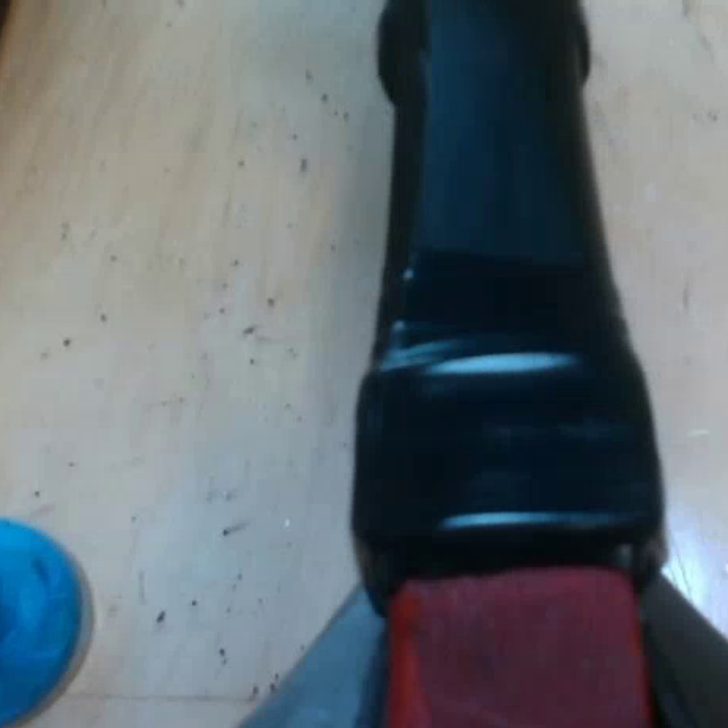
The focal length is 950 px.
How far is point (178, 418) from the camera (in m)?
0.253
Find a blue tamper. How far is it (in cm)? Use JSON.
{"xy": [8, 623], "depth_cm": 21.9}
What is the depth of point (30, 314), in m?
0.266
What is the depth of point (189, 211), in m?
0.274
